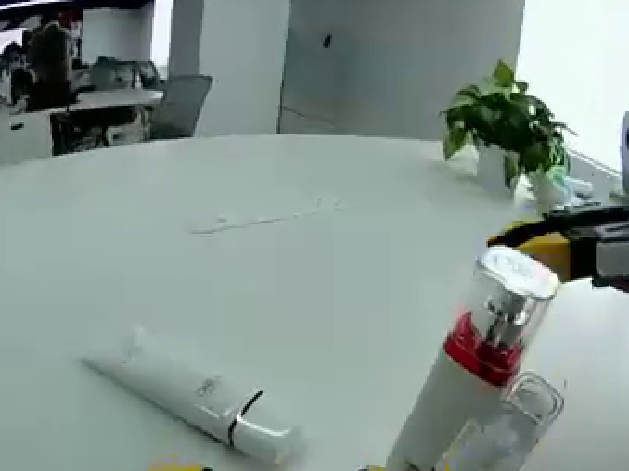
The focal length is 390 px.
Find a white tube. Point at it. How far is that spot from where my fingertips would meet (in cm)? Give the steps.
Where the fingertips would meet: pixel (267, 446), depth ≈ 12.4 cm
White tube: pixel (219, 407), depth ≈ 24.7 cm
Ahead = object depth − fingertip depth = 24.7 − 12.4 = 12.3 cm
Right of the fingertips ≈ -3.3 cm
Down from the fingertips ≈ 2.2 cm
Distance = √(ahead² + right² + down²) = √(12.3² + (-3.3)² + 2.2²) = 12.9 cm
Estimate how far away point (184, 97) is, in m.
1.94
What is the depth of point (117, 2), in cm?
377.4
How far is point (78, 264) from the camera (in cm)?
42.9
